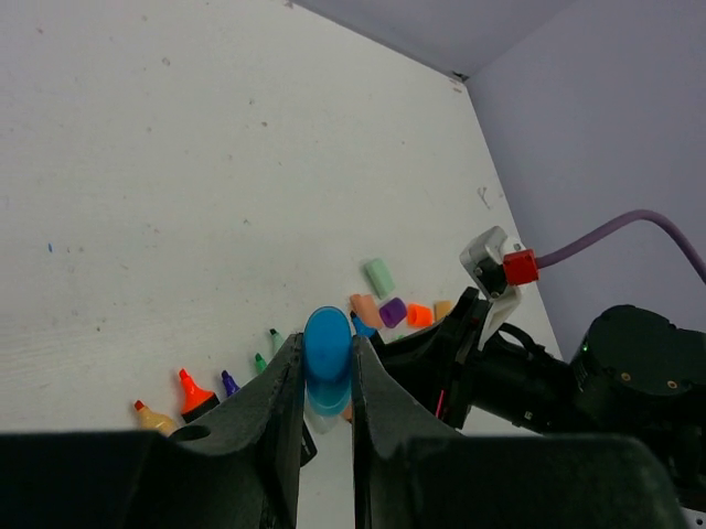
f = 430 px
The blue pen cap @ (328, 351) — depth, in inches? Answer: About 5.2 inches from the camera.
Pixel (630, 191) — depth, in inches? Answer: About 28.8 inches from the camera.
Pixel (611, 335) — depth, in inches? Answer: About 9.7 inches from the camera.
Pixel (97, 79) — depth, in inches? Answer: About 13.8 inches from the camera.
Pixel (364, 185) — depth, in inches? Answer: About 21.5 inches from the camera.
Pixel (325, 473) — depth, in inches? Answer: About 14.7 inches from the camera.
